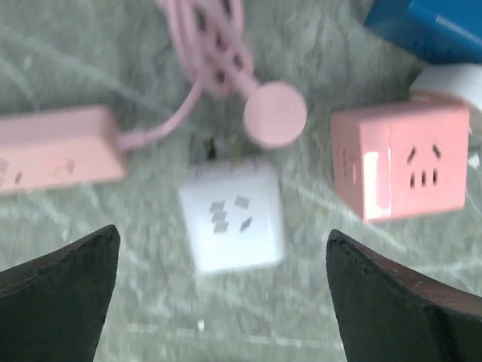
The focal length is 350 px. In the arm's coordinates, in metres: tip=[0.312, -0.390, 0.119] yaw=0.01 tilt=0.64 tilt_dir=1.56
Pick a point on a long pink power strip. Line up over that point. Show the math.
Long pink power strip: pixel (42, 150)
Going straight down, the gripper lands at: (224, 204)
Gap right in the picture: about -0.104 m
Gap up in the picture: about 0.029 m
Picture right, in the arm's axes = (cos(yaw), sin(yaw)) = (cos(0.01), sin(0.01)) = (1.000, 0.010)
Picture up, in the arm's axes = (-sin(yaw), cos(yaw)) = (-0.010, 1.000)
Move = gap right * picture right + gap up * picture up = -0.104 * (1.000, 0.010) + 0.029 * (-0.010, 1.000) = (-0.104, 0.028) m
New position = tip + move = (0.312, -0.390) + (-0.104, 0.028) = (0.208, -0.362) m
Length of the move = sqrt((-0.104)^2 + 0.028^2) = 0.108 m
Already lined up (within 0.02 m)? 0.108 >= 0.02, so no
